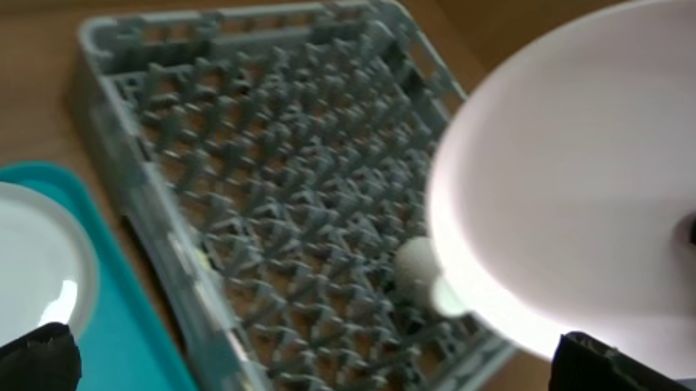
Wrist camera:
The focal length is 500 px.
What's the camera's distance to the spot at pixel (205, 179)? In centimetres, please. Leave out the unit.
56.0
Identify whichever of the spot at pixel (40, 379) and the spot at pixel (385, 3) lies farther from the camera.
spot at pixel (385, 3)
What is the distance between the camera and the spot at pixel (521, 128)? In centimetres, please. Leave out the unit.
26.0
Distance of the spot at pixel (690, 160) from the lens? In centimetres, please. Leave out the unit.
24.1
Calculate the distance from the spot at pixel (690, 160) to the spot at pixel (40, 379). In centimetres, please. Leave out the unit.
26.8
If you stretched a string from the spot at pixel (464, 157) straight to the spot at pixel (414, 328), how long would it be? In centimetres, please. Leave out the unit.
38.9
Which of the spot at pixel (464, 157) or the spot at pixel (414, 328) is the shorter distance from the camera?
spot at pixel (464, 157)
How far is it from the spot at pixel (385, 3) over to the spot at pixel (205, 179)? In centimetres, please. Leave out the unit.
39.8
